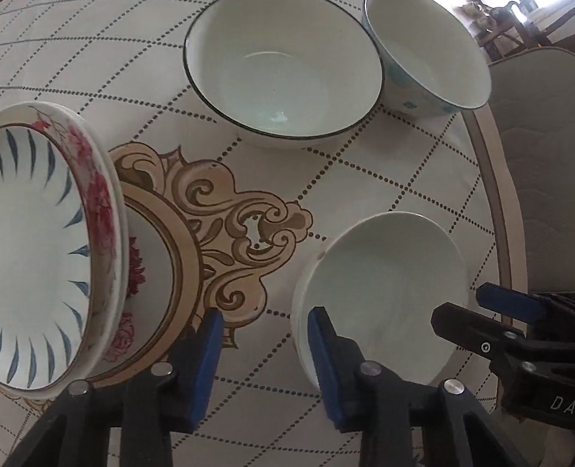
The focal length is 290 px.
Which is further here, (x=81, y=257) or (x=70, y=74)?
(x=70, y=74)

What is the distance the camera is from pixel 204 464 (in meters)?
0.171

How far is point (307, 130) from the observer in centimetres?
19.5

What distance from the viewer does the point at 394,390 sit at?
66 mm

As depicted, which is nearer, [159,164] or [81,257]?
[81,257]

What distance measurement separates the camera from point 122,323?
166mm

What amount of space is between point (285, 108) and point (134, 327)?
7.42 inches

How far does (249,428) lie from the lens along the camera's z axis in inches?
7.10

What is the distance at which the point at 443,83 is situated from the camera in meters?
0.207

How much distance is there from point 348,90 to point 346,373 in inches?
6.75

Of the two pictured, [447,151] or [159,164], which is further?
[447,151]

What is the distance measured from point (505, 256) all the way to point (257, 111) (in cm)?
27.8

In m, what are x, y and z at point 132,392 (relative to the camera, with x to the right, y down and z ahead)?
(-0.041, 0.043, 0.059)

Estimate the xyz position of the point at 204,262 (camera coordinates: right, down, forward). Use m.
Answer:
(-0.054, 0.019, 0.179)

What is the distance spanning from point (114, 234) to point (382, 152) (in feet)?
0.631

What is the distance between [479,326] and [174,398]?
0.132 m

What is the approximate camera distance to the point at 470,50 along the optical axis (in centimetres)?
16.5

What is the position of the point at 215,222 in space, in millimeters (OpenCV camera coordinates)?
(-47, -8, 182)

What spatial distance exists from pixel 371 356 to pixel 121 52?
30.5cm

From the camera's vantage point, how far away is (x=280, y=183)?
0.190m

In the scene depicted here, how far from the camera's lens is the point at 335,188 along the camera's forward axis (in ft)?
0.649
